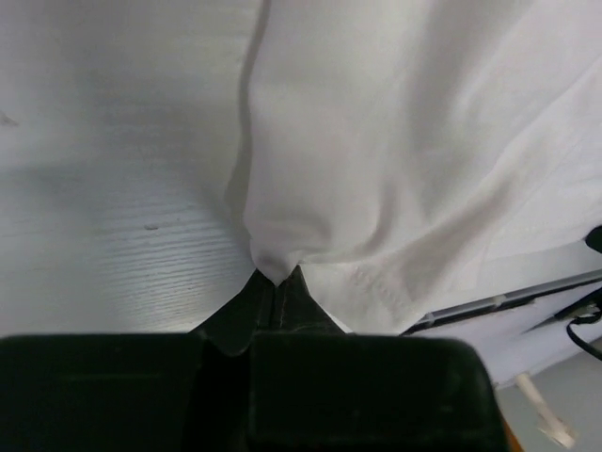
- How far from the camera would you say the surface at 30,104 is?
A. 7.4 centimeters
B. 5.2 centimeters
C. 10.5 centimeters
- A
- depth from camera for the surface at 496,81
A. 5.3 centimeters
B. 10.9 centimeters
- B
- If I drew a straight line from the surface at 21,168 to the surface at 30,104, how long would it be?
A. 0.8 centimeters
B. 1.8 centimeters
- B
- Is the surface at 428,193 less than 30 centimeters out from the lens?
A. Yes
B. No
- A
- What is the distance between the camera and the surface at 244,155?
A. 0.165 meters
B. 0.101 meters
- B
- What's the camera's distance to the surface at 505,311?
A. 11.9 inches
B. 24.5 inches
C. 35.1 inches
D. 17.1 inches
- A
